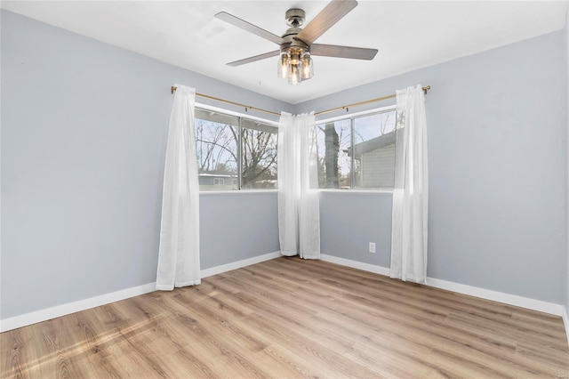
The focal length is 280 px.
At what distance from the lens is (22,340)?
2006 millimetres

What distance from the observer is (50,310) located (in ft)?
7.61

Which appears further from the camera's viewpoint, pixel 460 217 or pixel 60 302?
pixel 460 217

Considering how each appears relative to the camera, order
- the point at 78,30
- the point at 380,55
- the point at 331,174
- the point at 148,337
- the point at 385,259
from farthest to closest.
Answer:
the point at 331,174, the point at 385,259, the point at 380,55, the point at 78,30, the point at 148,337

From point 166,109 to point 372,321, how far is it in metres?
2.89

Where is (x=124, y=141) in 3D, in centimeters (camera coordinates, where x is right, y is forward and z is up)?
(-156, 275, 47)

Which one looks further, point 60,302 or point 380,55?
point 380,55

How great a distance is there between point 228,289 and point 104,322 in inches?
44.2

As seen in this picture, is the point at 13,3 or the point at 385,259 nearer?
the point at 13,3

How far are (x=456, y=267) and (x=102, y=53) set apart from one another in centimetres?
406

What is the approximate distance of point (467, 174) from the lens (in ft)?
9.38

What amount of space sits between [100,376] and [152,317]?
29.0 inches

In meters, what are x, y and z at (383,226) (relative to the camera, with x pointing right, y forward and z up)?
(1.24, 3.51, -0.46)

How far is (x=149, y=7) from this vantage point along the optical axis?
211 cm

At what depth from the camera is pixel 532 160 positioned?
2.51m

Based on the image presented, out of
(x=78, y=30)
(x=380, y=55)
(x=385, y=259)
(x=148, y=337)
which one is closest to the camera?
(x=148, y=337)

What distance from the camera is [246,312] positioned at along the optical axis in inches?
96.5

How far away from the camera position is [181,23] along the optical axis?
2312mm

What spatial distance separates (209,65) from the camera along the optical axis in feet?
10.2

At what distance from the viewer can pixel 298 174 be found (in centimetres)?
431

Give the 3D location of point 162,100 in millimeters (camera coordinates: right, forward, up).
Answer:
(-1314, 3020, 951)

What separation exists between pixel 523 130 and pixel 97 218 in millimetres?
3960

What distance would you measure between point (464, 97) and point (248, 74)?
7.74 ft
